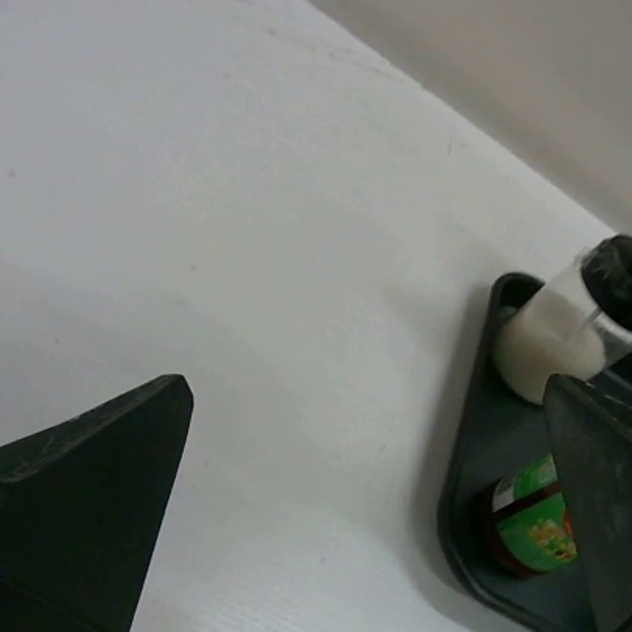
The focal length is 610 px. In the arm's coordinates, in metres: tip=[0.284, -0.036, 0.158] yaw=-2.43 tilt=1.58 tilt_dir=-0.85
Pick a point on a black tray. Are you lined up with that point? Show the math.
Black tray: at (500, 430)
Where the gripper would land if lowered vertically: (187, 562)
Offset right in the picture ≈ 0.169 m
Offset up in the picture ≈ 0.108 m
Picture right, in the arm's axes = (cos(yaw), sin(yaw)) = (cos(-2.43), sin(-2.43)) = (-0.757, -0.653)
Picture up, in the arm's axes = (-sin(yaw), cos(yaw)) = (0.653, -0.757)
Move = offset right × picture right + offset up × picture up = 0.169 × (-0.757, -0.653) + 0.108 × (0.653, -0.757) = (-0.057, -0.192) m
Goal = tip + move = (0.284, -0.036) + (-0.057, -0.192) = (0.227, -0.228) m
Distance to move = √((-0.057)² + (-0.192)²) = 0.200 m
Lined up (within 0.02 m)? 0.200 ≥ 0.02, so no
